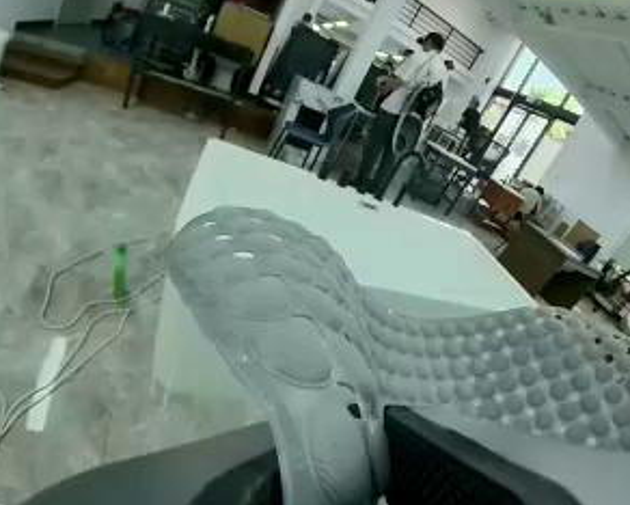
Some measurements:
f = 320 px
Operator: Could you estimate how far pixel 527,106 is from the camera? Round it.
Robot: 4.6 m
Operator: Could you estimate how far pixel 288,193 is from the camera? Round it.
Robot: 1.2 m
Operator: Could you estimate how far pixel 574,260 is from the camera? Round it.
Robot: 1.8 m
